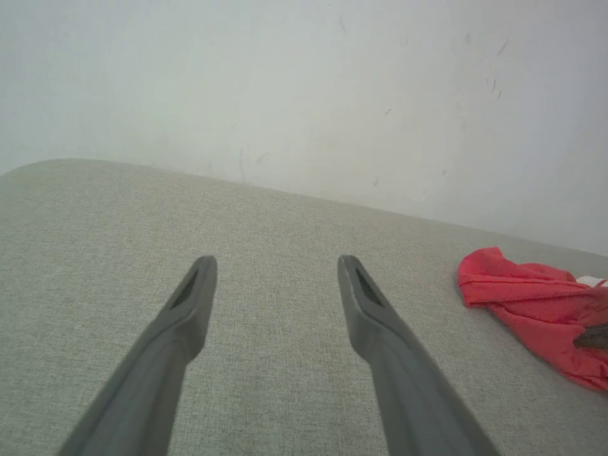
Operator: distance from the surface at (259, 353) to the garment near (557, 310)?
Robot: Approximately 252 mm
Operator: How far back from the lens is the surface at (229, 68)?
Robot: Approximately 484 mm
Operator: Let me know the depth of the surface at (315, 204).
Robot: Approximately 422 mm
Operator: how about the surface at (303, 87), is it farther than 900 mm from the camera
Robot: No
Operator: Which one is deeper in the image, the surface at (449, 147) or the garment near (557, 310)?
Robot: The surface at (449, 147)
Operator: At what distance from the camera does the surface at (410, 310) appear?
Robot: Approximately 271 mm
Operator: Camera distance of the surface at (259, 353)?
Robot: Approximately 204 mm
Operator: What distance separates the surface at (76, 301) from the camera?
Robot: Approximately 205 mm
